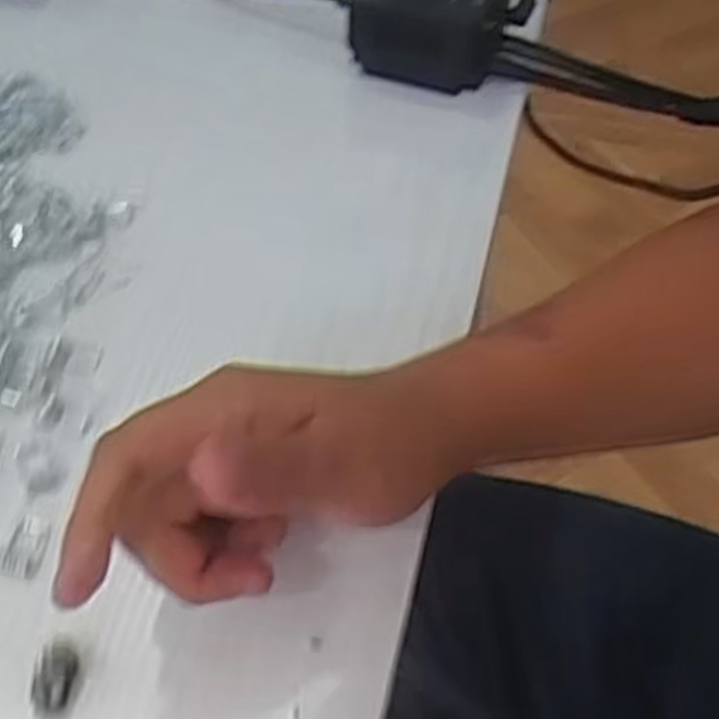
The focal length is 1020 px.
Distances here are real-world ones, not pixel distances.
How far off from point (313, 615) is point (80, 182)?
10.35 inches

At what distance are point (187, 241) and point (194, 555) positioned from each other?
208mm

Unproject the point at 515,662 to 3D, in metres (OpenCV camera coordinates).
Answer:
(0.084, 0.164, 0.555)

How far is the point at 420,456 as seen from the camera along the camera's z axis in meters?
0.355

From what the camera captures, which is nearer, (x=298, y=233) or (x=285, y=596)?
(x=285, y=596)

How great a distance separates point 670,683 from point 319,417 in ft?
0.959

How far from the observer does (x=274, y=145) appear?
1.794ft

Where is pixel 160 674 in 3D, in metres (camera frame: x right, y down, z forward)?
(-0.071, 0.113, 0.368)

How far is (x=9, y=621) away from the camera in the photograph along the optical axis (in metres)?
0.380

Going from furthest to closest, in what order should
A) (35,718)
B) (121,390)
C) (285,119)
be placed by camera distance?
1. (285,119)
2. (121,390)
3. (35,718)

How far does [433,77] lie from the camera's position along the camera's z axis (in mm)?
582

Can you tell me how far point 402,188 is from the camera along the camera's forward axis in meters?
0.541

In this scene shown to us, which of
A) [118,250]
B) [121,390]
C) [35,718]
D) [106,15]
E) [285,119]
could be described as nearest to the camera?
[35,718]

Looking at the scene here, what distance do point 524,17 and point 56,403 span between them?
14.29 inches

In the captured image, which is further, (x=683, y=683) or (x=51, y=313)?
(x=683, y=683)

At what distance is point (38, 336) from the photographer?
0.461 meters

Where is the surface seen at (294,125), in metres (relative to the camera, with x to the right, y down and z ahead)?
(-0.037, -0.131, 0.566)

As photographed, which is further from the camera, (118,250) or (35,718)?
(118,250)

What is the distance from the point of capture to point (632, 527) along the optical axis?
0.601 m

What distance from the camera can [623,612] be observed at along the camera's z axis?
0.557 metres

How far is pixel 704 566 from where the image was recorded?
0.576 meters

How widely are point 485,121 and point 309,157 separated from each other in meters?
0.110

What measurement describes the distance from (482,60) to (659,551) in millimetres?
302
